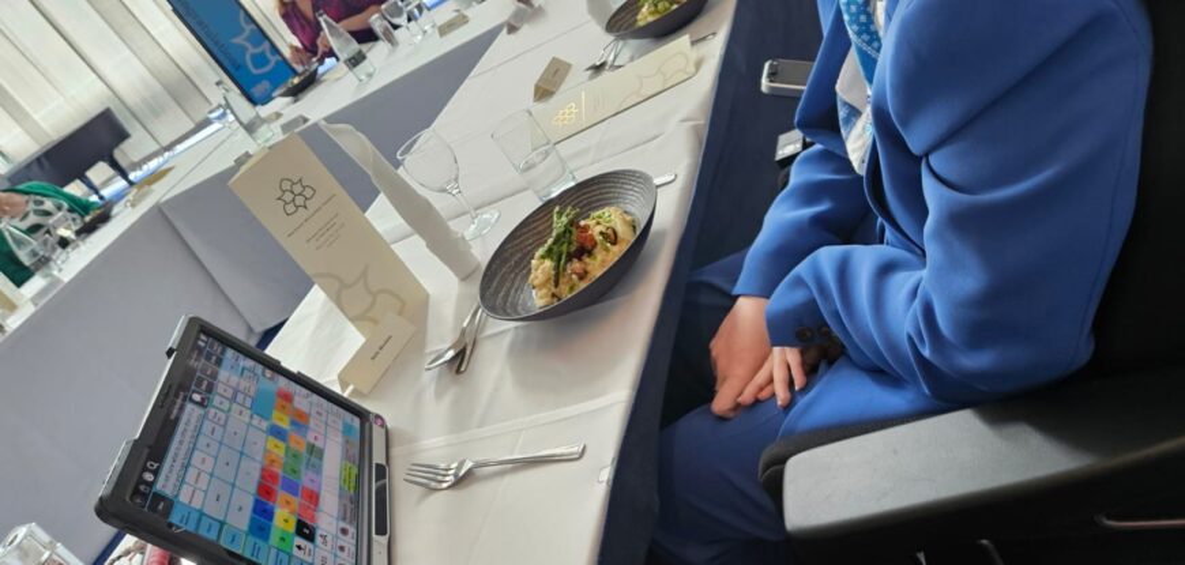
From the camera, how far is the spot at pixel column 1116, row 7? In centimetres, please.
46.9
what is distance of the spot at pixel column 1178, row 213 to the camera
In centimetres, please.
48.7
From the camera's point of view, is the fork at column 467, row 464 more than 180 centimetres away?
no
How far is the wine glass at column 441, row 176 from the plated food at column 578, row 251? In centimetres, please.
30.1
Which sits further from the lens, the wine glass at column 441, row 176 or the plated food at column 578, row 251?
wine glass
From where this photo was taken, how far away is the napkin? In centimetres, please.
97.6
Next, the distance between the spot at pixel column 881, row 307 and the napkin at column 407, row 202. In centimetres, please.
54.9
